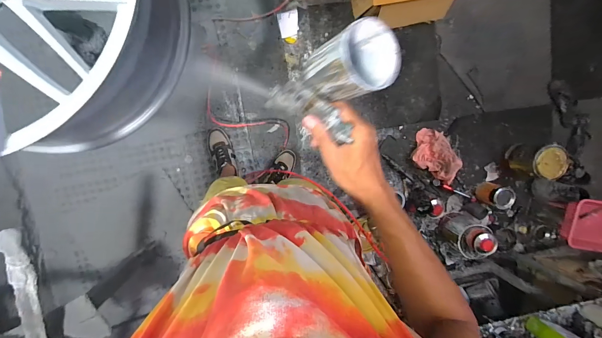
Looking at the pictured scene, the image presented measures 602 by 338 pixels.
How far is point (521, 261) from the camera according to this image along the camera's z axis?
1.424m

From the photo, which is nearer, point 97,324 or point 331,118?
point 331,118

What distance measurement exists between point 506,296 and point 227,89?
155.0 centimetres

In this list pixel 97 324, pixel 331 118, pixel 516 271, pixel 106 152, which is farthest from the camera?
pixel 516 271

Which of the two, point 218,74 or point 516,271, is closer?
point 218,74

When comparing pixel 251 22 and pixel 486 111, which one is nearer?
pixel 251 22

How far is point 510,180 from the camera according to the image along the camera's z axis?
147.0 cm

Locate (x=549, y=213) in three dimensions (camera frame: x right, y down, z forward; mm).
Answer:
(1236, 221, 1440)

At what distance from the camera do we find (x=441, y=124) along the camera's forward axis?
4.760ft

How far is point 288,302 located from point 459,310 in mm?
280

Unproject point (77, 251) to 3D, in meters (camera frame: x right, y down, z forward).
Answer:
(-1.067, 0.394, 1.380)

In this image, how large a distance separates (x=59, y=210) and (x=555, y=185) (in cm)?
247.0

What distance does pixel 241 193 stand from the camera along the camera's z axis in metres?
0.706

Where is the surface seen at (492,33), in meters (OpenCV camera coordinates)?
(0.994, -0.703, 1.500)

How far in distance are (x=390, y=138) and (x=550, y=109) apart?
761mm

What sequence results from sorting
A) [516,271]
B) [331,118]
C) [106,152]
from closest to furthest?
[331,118] → [106,152] → [516,271]

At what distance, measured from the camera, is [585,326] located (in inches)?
37.21

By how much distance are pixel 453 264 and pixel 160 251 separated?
1472mm

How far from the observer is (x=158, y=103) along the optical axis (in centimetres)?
58.8

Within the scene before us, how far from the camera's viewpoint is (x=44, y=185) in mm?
1311

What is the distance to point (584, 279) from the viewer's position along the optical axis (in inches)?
47.25

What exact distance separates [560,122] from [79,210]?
7.742 feet

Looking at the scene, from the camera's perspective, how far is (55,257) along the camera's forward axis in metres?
1.371
